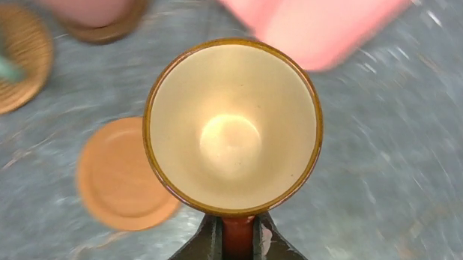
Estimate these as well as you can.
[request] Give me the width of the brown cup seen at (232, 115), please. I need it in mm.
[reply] 63
